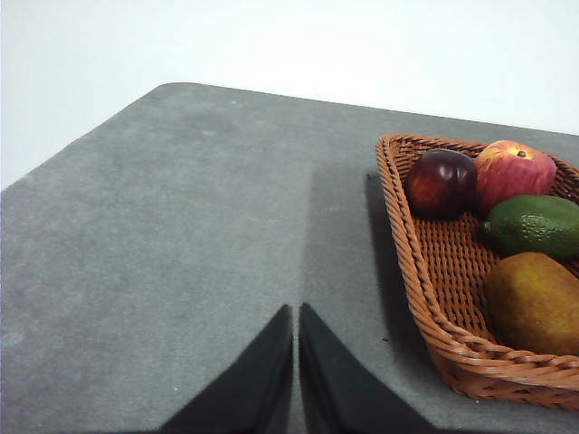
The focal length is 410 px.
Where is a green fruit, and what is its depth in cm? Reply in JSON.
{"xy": [533, 225], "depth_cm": 31.9}
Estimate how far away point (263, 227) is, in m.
0.366
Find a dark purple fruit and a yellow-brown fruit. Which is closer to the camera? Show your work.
Dark purple fruit: pixel (441, 183), depth ≈ 36.0 cm
Yellow-brown fruit: pixel (533, 303), depth ≈ 24.3 cm
Depths: 24.3 < 36.0
Answer: yellow-brown fruit
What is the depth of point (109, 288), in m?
0.282
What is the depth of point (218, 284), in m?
0.297
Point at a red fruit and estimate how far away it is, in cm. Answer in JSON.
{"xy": [513, 173], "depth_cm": 35.8}
